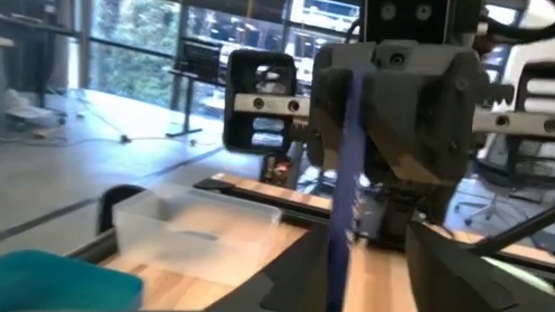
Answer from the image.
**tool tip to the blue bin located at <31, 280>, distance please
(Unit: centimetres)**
~34.3 centimetres

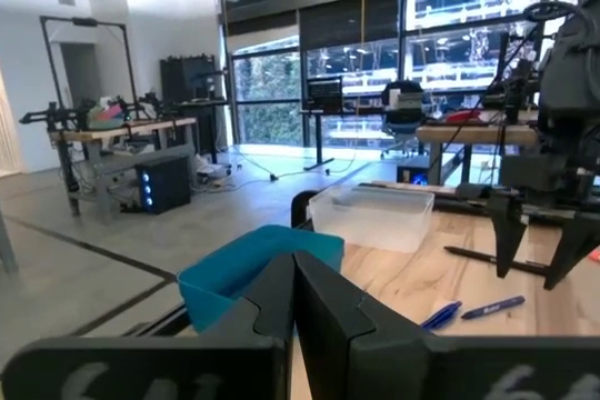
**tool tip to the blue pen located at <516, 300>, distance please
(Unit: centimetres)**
~42.3 centimetres

